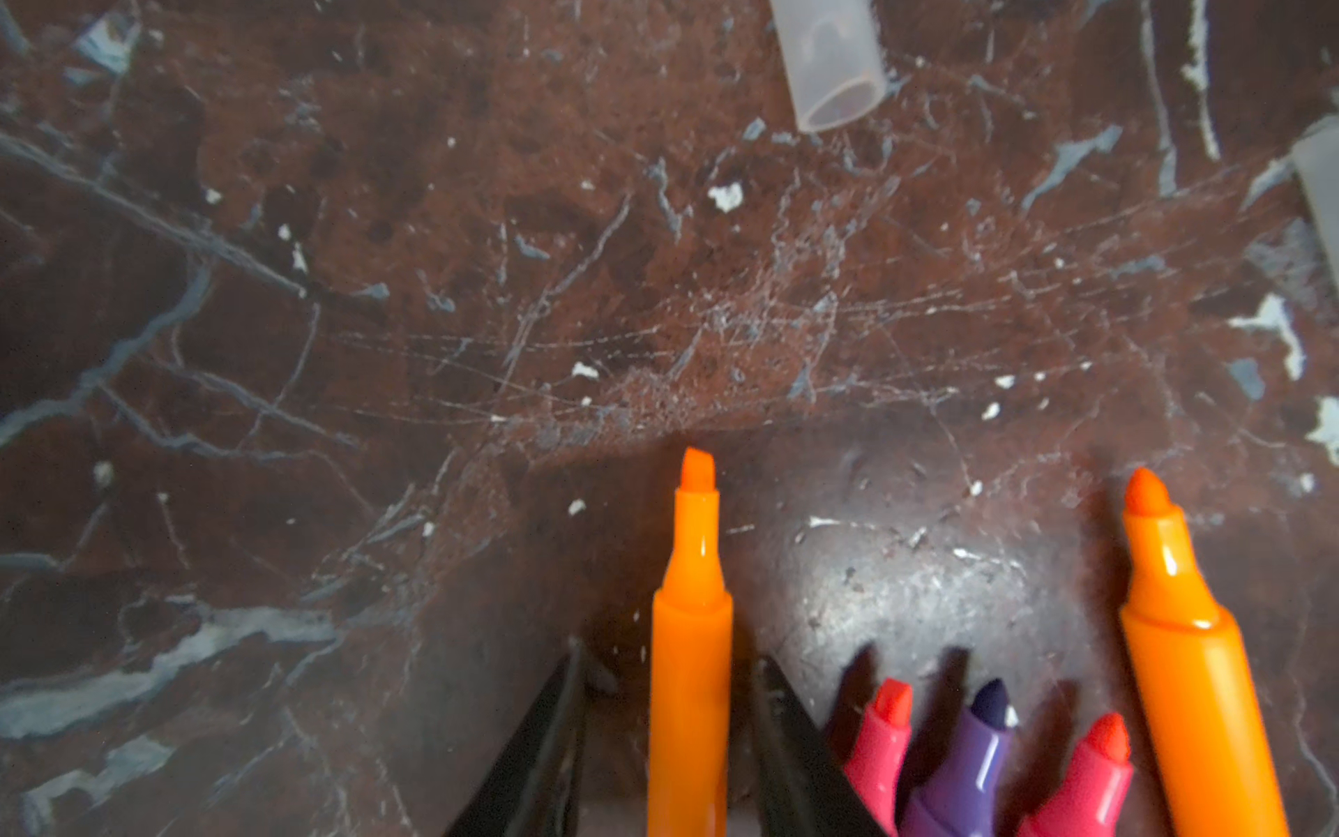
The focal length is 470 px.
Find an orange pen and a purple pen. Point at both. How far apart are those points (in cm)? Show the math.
Orange pen: pixel (694, 605), depth ≈ 8.5 cm
Purple pen: pixel (950, 806), depth ≈ 8.9 cm
Gap across the image ≈ 6.1 cm
Depth gap = 8.9 - 8.5 = 0.4 cm
Straight-line distance = sqrt(gap across the image^2 + depth gap^2) = sqrt(6.1^2 + 0.4^2) = 6.1 cm
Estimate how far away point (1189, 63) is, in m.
0.09
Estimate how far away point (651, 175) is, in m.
0.09
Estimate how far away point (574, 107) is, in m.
0.09
